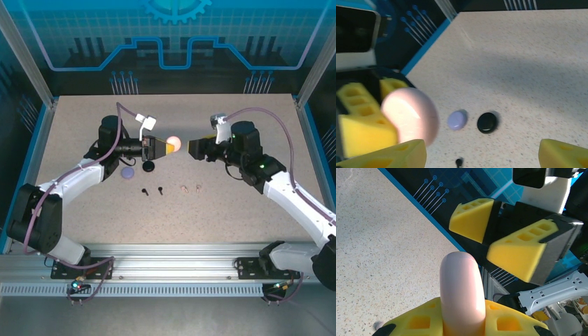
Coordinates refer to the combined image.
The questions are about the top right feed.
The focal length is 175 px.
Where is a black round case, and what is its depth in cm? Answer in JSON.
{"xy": [487, 122], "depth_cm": 38.3}
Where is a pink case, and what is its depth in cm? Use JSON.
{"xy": [409, 114], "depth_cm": 11.9}
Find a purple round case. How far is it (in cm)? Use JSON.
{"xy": [456, 120], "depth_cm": 42.4}
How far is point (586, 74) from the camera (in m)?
0.366
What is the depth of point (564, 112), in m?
0.342
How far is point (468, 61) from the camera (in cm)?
56.6
